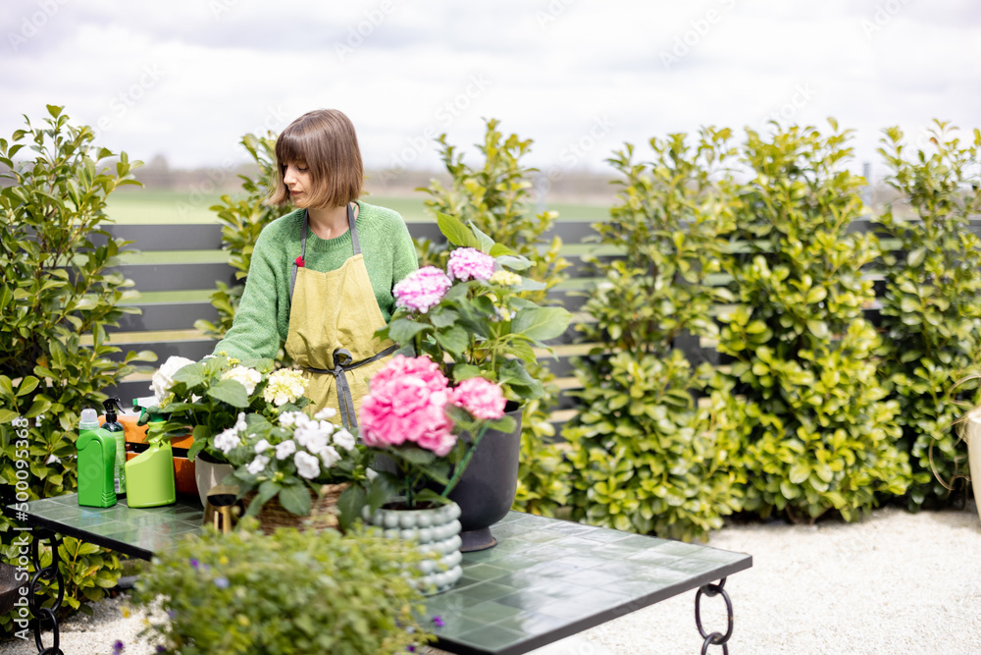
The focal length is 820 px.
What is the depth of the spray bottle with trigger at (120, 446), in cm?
195.4
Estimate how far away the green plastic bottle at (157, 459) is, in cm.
190.6
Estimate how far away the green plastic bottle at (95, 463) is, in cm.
192.4
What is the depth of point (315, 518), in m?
1.497
